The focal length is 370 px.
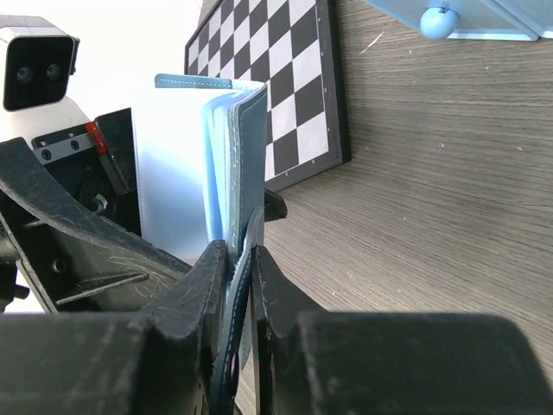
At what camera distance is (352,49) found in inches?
12.76

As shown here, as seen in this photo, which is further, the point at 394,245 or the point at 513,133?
the point at 394,245

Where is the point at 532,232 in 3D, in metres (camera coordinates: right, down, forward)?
(0.131, 0.013, 0.202)

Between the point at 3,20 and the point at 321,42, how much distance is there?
0.771 feet

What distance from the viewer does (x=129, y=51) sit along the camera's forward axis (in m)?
0.639

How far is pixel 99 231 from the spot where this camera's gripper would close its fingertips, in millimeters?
63

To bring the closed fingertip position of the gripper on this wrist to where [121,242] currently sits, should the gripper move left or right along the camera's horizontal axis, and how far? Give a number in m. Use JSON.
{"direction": "left", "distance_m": 0.052}

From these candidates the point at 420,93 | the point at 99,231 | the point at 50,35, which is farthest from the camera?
the point at 420,93

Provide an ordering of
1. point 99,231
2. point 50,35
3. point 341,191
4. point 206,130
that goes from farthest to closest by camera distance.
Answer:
point 341,191 → point 50,35 → point 99,231 → point 206,130

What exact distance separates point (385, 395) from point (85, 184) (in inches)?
8.49

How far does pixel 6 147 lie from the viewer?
0.499ft

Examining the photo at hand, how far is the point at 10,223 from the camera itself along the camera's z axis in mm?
153

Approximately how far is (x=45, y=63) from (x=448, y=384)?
232mm

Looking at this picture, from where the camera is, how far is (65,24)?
57.8 centimetres

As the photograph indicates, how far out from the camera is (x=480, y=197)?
0.224 metres

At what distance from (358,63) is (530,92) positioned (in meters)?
0.138

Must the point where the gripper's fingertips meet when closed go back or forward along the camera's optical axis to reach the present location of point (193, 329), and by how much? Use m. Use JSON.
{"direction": "back", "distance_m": 0.088}

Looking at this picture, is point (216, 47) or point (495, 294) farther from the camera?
point (216, 47)

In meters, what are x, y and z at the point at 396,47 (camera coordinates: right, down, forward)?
(0.089, -0.119, 0.287)

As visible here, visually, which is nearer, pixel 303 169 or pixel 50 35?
pixel 50 35

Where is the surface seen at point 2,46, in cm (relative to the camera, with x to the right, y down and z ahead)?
(-13.3, -7.9, 17.0)

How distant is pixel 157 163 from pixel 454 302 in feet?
0.614

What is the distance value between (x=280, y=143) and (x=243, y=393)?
25.9 centimetres

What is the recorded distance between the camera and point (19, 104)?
0.192 meters

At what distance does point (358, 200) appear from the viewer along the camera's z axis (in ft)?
0.977

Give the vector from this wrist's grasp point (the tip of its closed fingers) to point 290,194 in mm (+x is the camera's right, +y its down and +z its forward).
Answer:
(28, -29, 217)

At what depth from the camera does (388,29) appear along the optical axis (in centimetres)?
29.5
